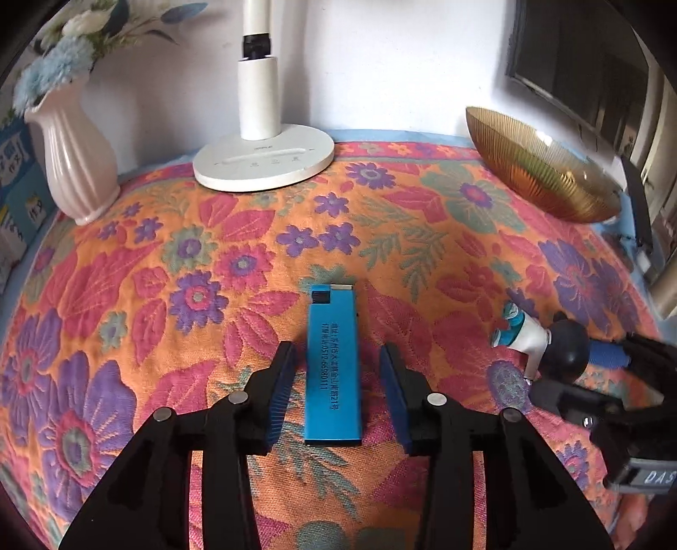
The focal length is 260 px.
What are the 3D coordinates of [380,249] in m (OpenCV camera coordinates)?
(0.030, -0.022, 0.171)

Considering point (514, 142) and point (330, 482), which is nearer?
point (330, 482)

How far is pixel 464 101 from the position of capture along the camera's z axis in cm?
34.5

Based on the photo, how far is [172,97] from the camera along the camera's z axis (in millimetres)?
234

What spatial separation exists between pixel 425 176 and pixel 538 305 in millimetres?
172

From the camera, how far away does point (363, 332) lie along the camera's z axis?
13.2 centimetres

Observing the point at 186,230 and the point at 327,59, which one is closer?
the point at 186,230

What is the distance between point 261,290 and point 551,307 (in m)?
0.207

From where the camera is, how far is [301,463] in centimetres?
9.0

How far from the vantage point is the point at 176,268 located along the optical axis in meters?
0.151

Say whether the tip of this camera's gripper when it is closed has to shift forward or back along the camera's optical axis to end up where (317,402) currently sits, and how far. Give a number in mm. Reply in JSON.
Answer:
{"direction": "back", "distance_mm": 35}

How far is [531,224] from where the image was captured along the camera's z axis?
0.700 feet

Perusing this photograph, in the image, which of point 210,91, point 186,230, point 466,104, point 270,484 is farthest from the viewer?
point 466,104

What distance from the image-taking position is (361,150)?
10.79 inches

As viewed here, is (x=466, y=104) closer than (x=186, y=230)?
No

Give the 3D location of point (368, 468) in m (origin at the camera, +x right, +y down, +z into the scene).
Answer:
(0.014, 0.078, 0.089)

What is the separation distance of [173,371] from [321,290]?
90 millimetres

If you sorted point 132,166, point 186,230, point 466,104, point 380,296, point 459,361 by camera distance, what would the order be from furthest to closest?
point 466,104, point 132,166, point 186,230, point 380,296, point 459,361

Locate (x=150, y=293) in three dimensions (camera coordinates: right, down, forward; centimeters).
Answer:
(-11.9, 0.7, 13.7)

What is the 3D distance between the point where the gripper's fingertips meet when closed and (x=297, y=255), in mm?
66

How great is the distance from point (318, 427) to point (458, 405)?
0.053 metres

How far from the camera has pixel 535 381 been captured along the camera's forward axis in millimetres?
108

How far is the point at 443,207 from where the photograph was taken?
0.695ft

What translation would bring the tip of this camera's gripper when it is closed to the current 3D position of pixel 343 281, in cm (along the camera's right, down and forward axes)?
(0.5, -3.5, 2.1)

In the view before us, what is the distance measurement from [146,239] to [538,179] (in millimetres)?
366

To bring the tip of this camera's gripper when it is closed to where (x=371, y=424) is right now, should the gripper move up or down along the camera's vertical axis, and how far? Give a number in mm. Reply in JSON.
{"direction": "down", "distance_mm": 28}

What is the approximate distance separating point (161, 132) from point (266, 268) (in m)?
0.315
